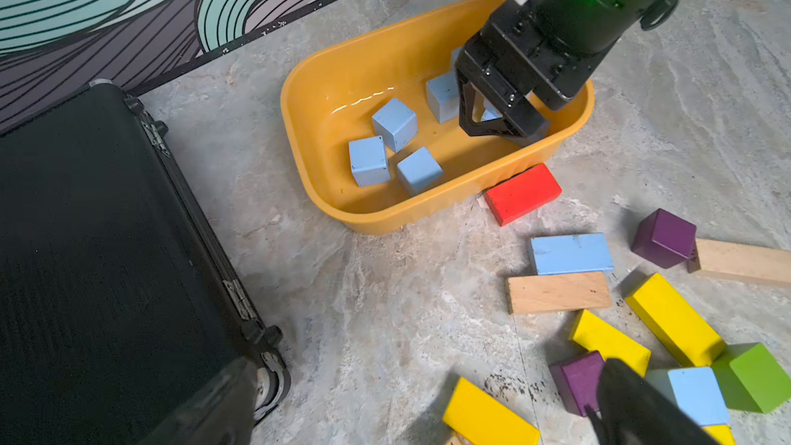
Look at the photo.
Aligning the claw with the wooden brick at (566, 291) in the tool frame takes 10.8 cm to the right and 10.6 cm down.
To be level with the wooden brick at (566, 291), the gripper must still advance 13.5 cm.
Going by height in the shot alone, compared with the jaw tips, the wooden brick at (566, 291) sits higher.
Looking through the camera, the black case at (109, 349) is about 20.8 cm away.
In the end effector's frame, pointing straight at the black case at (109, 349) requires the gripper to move down.
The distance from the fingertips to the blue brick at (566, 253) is 21.3 cm.
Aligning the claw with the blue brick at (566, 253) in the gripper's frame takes 11.3 cm to the right and 8.9 cm down.
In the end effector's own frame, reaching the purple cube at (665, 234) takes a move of 18.5 cm to the right, 7.0 cm down and 15.4 cm forward.
